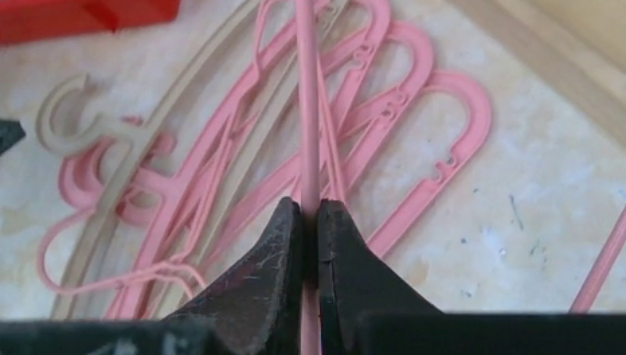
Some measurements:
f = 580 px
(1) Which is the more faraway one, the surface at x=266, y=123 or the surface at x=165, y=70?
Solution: the surface at x=165, y=70
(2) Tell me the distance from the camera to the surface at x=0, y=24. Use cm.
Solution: 54.5 cm
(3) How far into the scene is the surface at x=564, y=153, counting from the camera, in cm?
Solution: 37.9 cm
